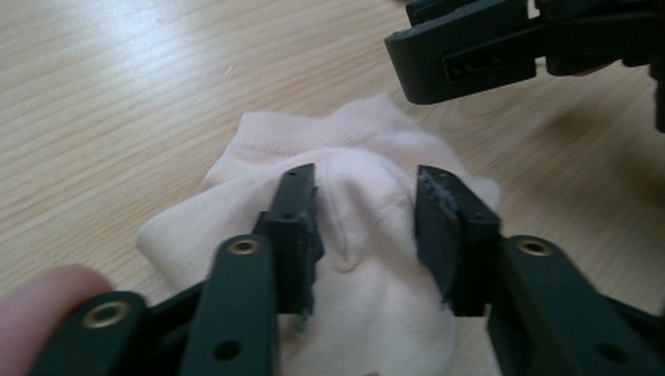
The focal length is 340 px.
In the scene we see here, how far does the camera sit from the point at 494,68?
0.321ft

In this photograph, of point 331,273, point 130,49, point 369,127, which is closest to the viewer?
point 331,273

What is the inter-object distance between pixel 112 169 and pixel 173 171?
0.02 m

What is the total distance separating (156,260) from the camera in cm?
8.5

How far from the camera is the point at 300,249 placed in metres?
0.07

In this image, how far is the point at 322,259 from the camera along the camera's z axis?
0.300ft

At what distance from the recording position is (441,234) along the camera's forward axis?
81mm

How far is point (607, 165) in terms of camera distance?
0.485ft

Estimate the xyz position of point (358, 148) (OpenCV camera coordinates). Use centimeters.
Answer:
(0.9, -1.3, 11.3)

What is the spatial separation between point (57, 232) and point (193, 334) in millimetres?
84

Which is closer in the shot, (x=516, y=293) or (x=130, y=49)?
(x=516, y=293)

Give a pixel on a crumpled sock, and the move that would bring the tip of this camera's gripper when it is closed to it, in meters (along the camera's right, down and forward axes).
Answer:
[353, 235], offset (-0.004, 0.007, -0.019)

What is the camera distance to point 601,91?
0.17 metres

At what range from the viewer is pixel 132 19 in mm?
162

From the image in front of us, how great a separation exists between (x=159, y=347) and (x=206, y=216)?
0.116 ft

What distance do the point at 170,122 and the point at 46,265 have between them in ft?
0.20

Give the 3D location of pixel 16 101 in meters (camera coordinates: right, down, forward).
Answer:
(-0.120, -0.033, 0.129)

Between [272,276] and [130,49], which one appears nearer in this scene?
[272,276]
